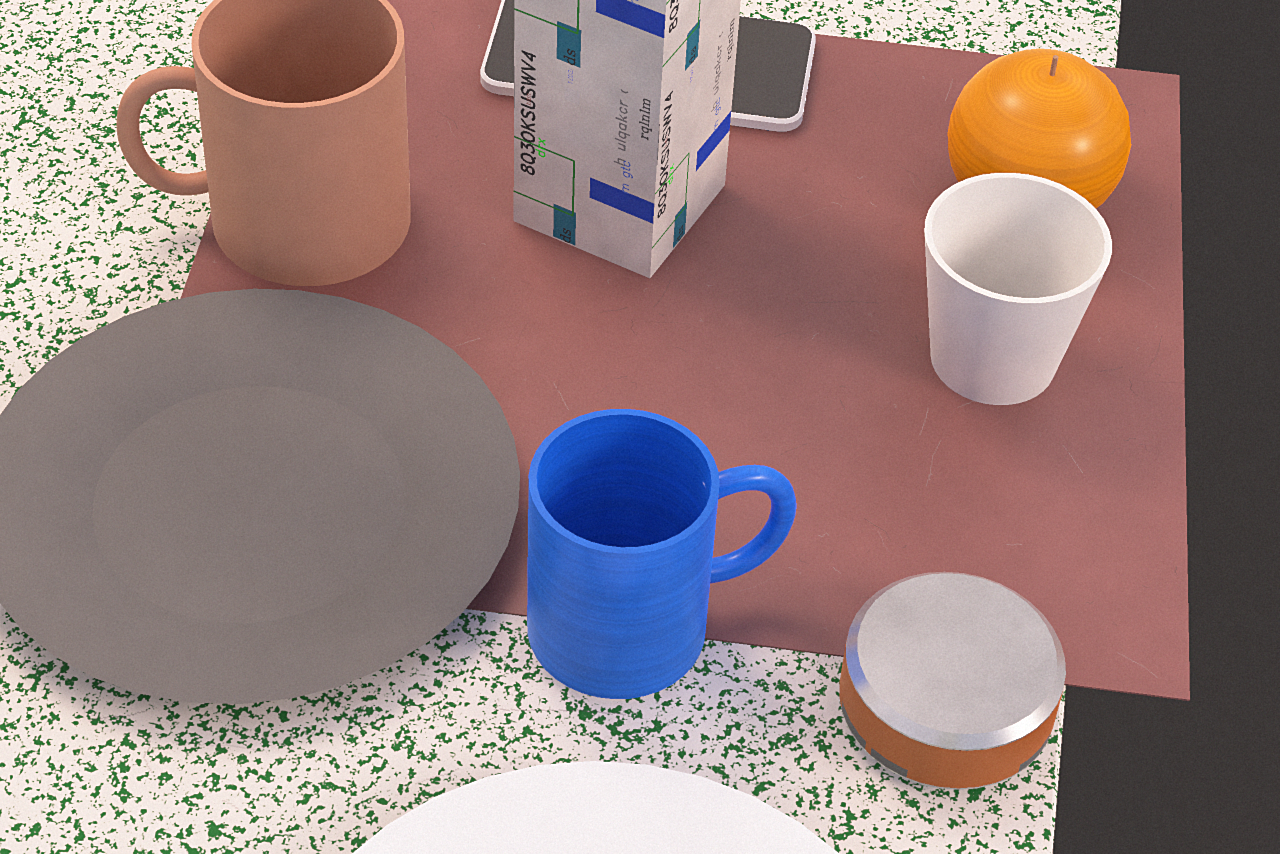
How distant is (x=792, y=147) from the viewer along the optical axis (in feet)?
4.040

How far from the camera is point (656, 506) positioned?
1025mm

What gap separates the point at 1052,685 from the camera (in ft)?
3.216

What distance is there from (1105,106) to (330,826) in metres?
0.476

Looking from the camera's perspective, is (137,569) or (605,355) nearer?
(137,569)

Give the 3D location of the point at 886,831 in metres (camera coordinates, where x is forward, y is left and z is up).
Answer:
(0.976, -0.094, -0.153)

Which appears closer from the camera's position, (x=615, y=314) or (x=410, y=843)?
(x=410, y=843)

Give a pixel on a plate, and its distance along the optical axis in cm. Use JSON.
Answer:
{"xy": [250, 496], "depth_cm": 106.8}

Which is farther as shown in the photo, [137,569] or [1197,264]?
[1197,264]

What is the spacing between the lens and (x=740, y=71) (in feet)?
4.116

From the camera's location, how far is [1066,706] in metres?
2.169

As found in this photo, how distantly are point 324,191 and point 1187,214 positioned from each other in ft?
5.322

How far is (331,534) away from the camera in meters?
1.056

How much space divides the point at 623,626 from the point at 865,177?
0.331 meters

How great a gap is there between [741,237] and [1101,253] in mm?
180

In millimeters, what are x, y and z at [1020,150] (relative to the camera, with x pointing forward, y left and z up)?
(1147, -170, 123)

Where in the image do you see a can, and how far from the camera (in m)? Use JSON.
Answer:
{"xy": [951, 680], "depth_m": 0.980}

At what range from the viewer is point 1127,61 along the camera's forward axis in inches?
107.75

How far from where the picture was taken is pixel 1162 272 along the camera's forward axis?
1184 mm
